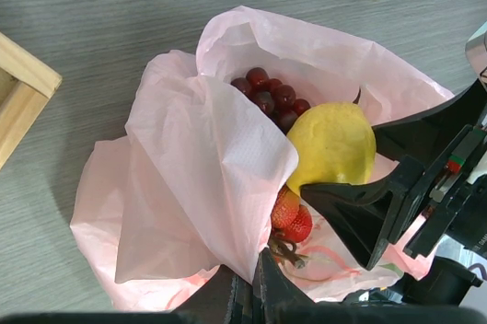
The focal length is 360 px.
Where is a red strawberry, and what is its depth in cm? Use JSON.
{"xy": [296, 233], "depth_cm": 32.4}
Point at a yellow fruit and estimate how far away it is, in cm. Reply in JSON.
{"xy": [333, 139], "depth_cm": 25.7}
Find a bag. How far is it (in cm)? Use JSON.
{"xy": [153, 251], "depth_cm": 16.6}
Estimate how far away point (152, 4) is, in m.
0.285
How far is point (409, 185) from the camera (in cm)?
17.2
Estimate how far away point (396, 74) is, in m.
0.278
